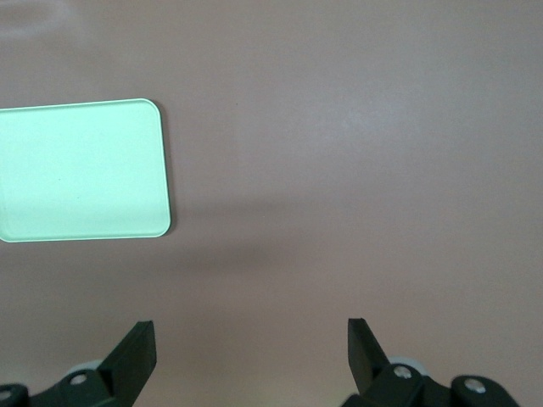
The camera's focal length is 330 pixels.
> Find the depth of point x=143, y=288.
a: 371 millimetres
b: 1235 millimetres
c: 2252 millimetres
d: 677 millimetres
d
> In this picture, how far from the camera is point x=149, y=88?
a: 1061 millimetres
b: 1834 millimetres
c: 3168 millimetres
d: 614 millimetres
d
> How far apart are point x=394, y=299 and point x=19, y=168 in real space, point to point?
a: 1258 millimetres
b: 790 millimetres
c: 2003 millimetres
b
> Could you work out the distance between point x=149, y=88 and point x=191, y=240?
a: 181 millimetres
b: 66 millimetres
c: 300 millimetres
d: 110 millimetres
c
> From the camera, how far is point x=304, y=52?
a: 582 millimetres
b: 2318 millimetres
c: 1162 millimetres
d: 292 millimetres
a
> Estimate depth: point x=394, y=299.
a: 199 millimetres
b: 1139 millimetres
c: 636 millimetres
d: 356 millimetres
c
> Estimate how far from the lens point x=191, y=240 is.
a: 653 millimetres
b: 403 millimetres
a
